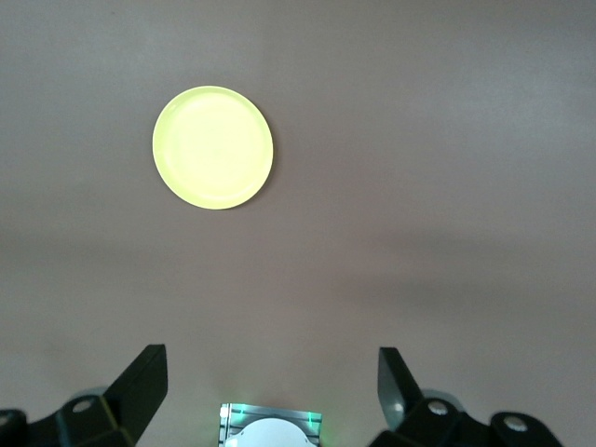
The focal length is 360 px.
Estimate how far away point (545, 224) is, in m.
0.59
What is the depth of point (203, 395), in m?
0.68
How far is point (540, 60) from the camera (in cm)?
52.6
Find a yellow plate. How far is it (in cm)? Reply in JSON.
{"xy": [211, 135], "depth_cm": 56.0}
